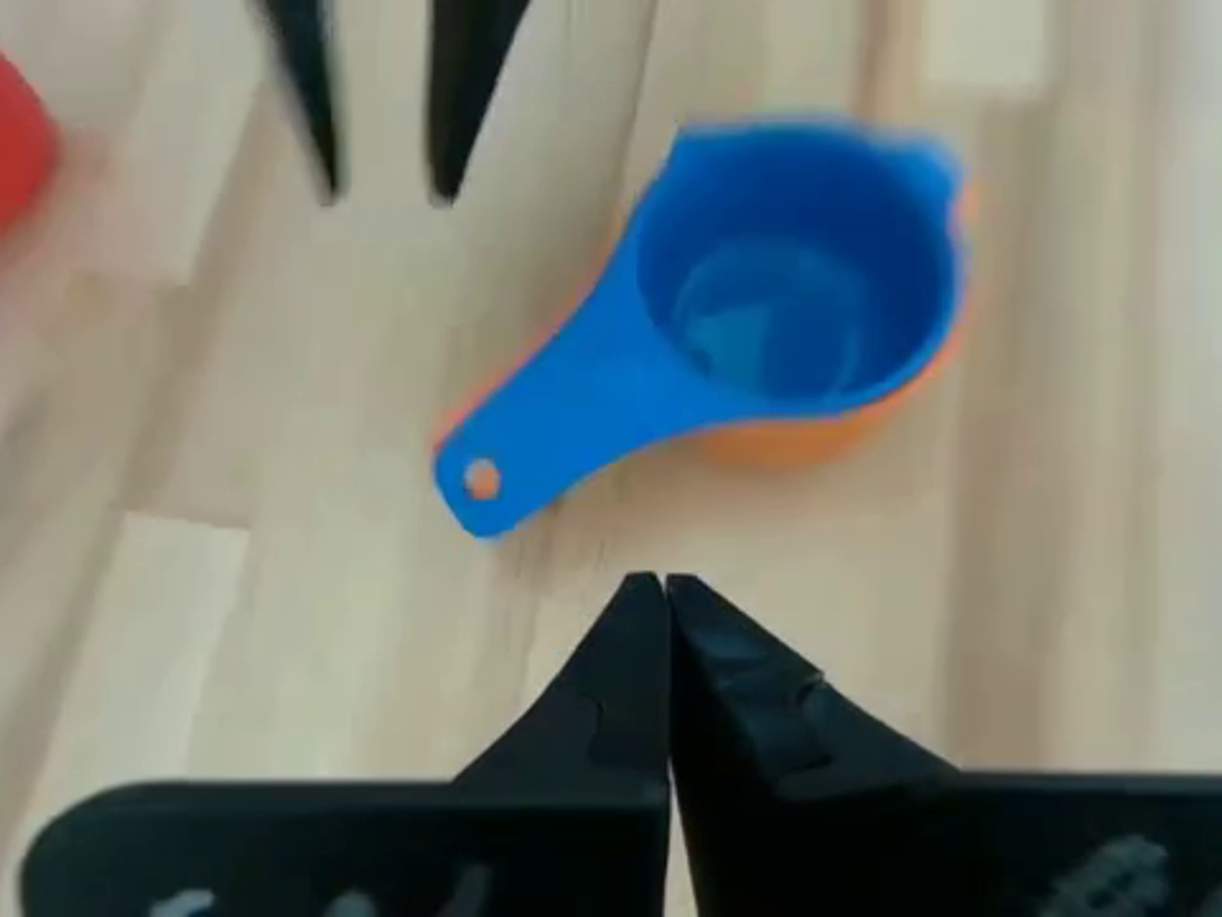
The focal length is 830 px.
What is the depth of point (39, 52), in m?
0.315
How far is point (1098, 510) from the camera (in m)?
0.233
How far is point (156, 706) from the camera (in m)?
0.238
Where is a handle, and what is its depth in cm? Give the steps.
Pixel: (604, 393)
Edges: (445, 497), (665, 342)
Size in the image = sqrt((665 - 445)**2 + (497 - 342)**2) = 269 px
Actual size ~ 6.5 cm
Distance = focal length * actual size / size in the image = 830 * 6.5 / 269 = 20.1 cm
